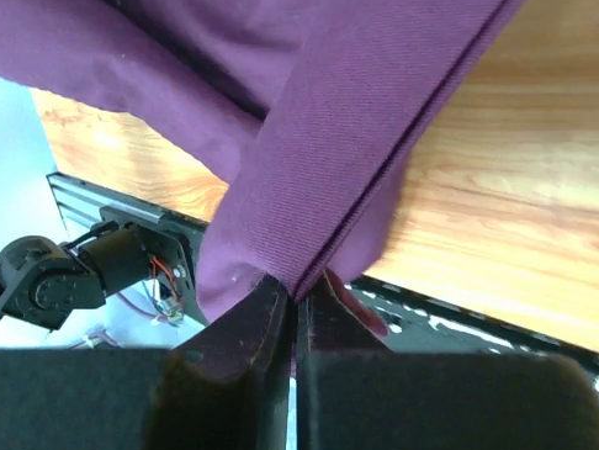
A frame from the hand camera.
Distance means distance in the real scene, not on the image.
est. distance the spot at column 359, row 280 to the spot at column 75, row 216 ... 22 in
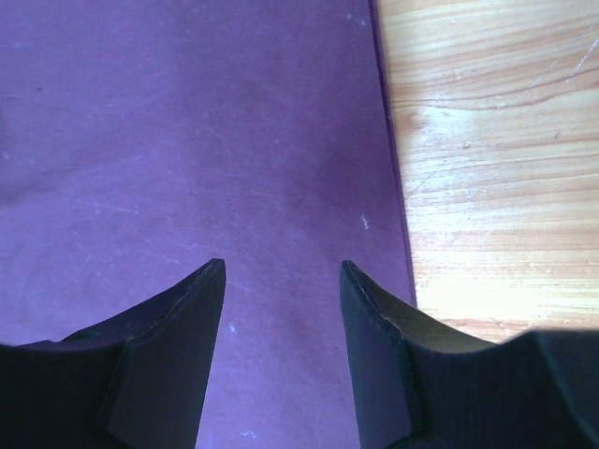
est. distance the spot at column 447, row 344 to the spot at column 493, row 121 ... 5 in
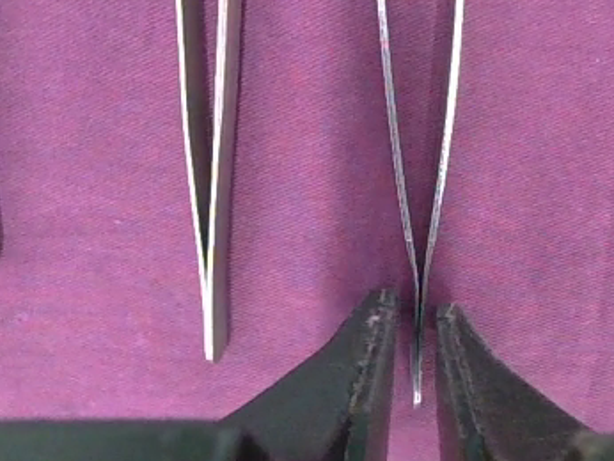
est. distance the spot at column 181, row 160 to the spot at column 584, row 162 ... 3 in
